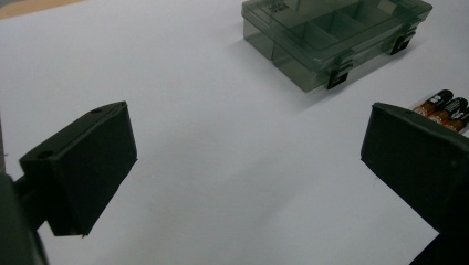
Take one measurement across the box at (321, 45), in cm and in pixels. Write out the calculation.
Physical span ≈ 19.5 cm
Opposite edges: (253, 45), (406, 45)
Span in pixels = 406 - 253 = 153 px
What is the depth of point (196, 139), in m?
0.229
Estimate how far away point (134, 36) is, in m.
0.322
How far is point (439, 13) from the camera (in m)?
0.378
